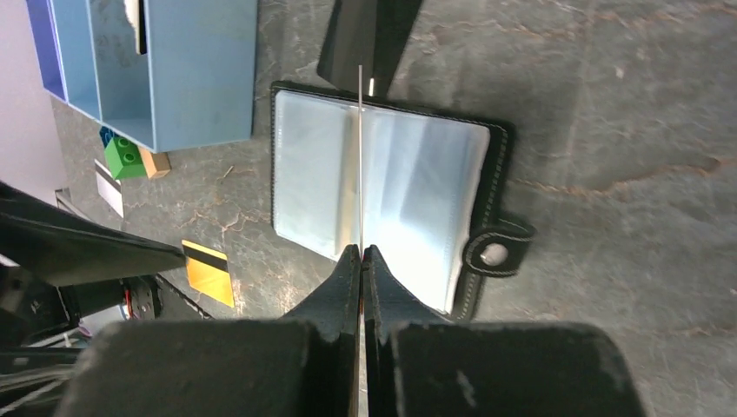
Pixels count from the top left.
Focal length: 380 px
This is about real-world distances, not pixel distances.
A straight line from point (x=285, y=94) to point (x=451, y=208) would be 4.9 inches long.
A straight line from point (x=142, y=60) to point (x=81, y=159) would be 15.5 inches long.
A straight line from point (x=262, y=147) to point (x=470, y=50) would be 6.4 inches long.
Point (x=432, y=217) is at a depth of 7.2 inches.
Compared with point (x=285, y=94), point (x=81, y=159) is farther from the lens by 12.8 inches.
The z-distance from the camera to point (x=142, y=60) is 10.4 inches.
